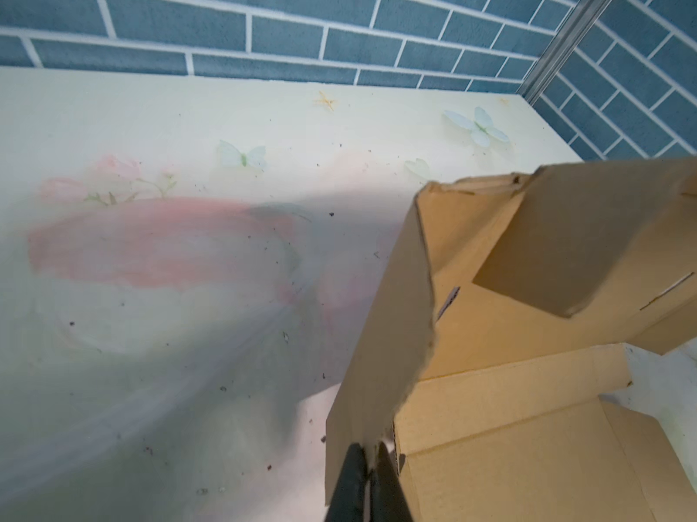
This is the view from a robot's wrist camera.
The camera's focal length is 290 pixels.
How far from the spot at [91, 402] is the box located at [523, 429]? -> approx 28.3 cm
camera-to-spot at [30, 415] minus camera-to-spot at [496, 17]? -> Looks like -33.0 cm.
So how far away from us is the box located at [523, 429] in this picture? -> The box located at [523, 429] sits about 21.1 cm away.
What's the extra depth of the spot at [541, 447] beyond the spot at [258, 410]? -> 3.0 cm behind.
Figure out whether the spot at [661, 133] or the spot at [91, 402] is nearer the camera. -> Closer: the spot at [91, 402]
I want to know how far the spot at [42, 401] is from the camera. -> 15.6 cm from the camera.
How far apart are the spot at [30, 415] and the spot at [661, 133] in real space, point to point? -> The distance is about 82.2 cm.
